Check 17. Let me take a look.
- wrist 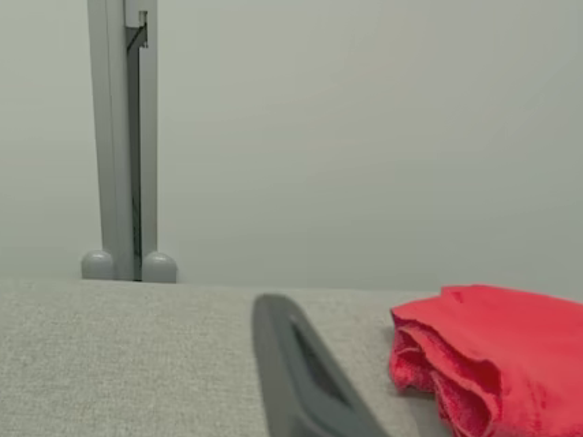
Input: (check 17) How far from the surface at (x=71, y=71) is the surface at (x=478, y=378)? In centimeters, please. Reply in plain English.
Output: Straight-line distance, the surface at (x=478, y=378) to the surface at (x=71, y=71): 50.4 cm.
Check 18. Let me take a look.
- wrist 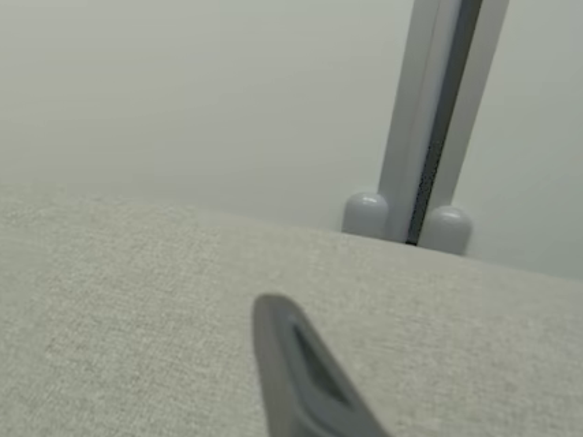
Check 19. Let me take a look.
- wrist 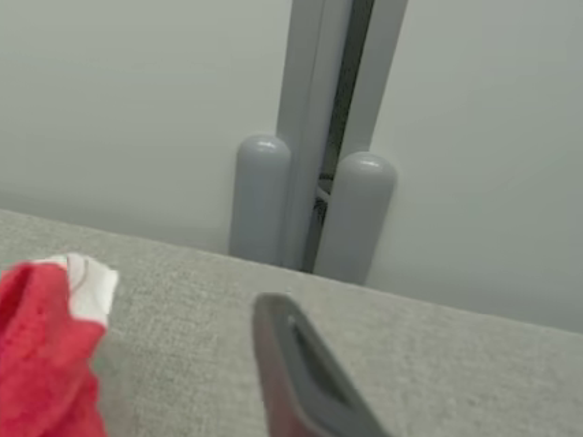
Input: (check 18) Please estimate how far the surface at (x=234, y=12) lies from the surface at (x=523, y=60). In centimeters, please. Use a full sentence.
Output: distance from the surface at (x=234, y=12) to the surface at (x=523, y=60) is roughly 23.2 cm
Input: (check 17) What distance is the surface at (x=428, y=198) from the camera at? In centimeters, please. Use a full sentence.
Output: Judging by eye, the surface at (x=428, y=198) is 72.9 cm from the camera.
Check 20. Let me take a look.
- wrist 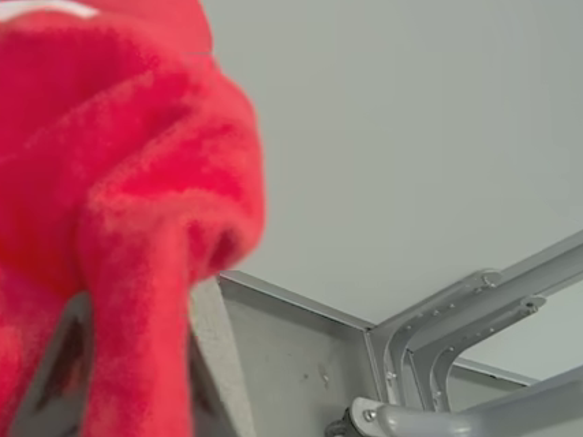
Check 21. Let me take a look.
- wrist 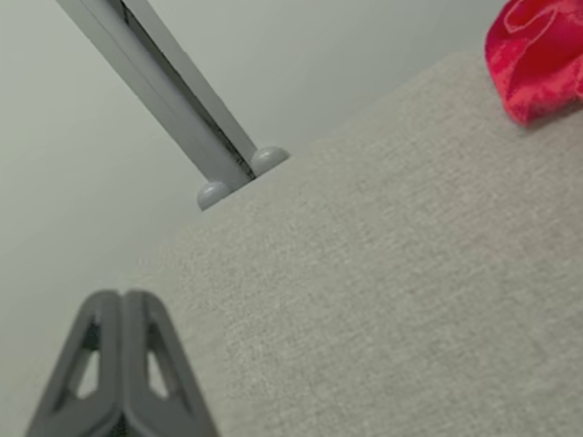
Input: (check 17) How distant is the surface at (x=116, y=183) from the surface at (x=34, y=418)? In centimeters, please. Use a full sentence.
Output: In the real scene, the surface at (x=34, y=418) and the surface at (x=116, y=183) are separated by 43.4 cm, point to point.
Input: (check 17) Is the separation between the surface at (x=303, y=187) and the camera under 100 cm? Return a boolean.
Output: true
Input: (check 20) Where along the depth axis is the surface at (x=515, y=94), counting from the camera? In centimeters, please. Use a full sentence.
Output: The surface at (x=515, y=94) appears at a camera distance of 68.1 cm.
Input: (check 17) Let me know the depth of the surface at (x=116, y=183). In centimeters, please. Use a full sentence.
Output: In camera coordinates, the surface at (x=116, y=183) has a depth of 70.1 cm.
